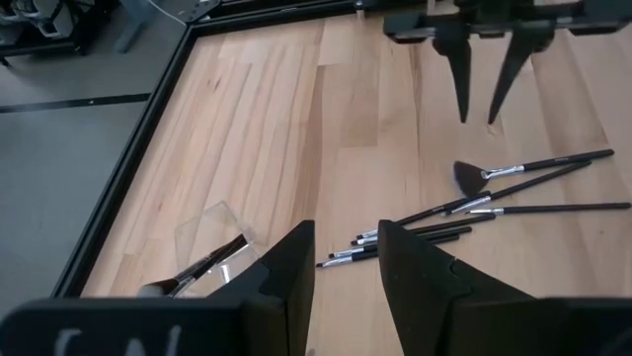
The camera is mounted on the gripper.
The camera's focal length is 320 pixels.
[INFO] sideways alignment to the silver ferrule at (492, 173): right: 6.6 inches
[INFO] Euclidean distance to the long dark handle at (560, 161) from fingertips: 12.4 inches
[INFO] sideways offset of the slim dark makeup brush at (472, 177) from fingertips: right: 5.9 inches
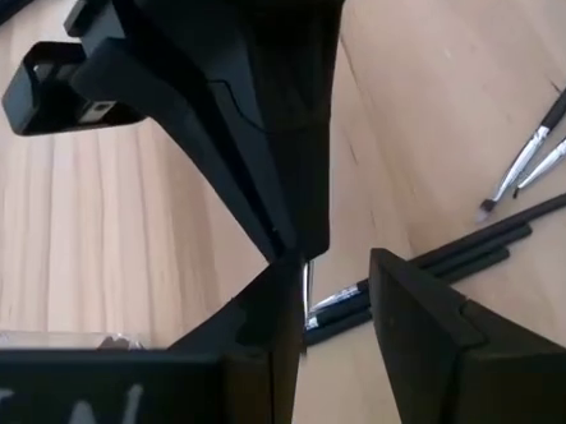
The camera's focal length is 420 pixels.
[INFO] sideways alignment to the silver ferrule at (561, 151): right: 4.2 inches
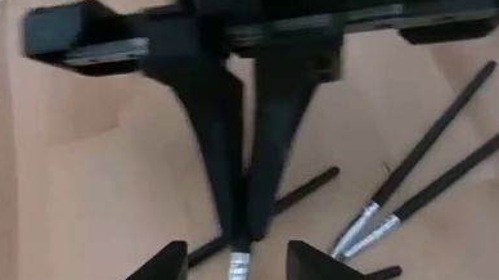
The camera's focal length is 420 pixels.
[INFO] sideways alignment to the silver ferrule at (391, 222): right: 3.1 inches
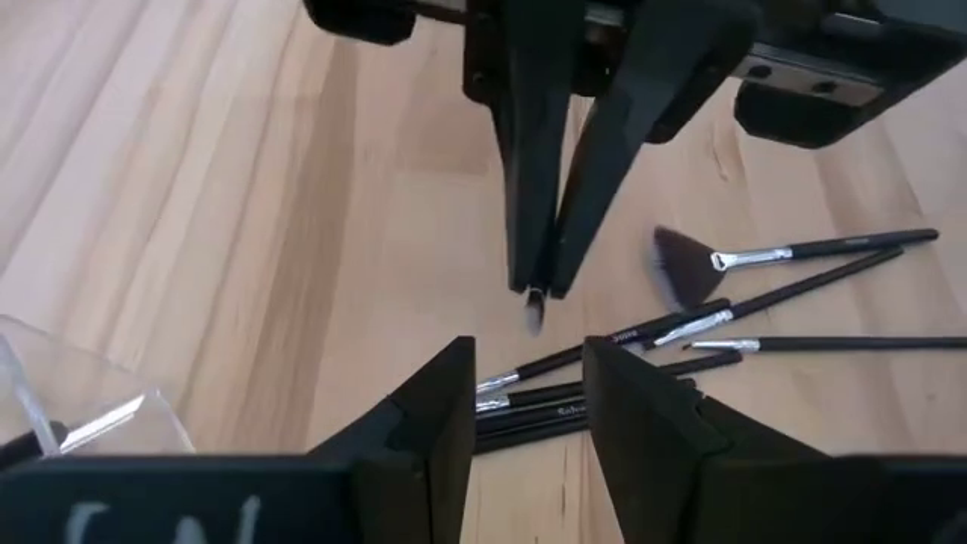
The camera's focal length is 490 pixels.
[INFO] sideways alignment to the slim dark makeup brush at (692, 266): right: 3.4 inches
